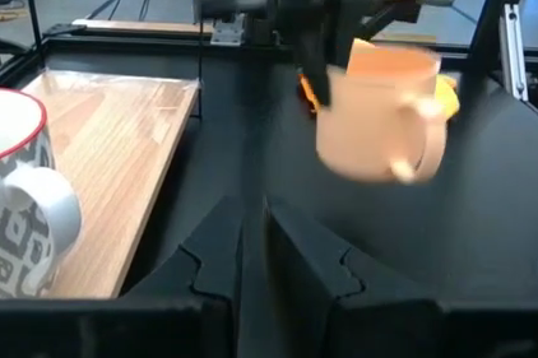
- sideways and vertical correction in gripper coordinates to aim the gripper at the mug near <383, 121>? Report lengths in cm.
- right 10.4 centimeters; down 2.6 centimeters
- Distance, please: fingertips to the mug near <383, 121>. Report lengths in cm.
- 20.3 centimeters
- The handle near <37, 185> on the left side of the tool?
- yes
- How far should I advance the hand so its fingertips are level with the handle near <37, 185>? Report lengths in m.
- 0.060 meters
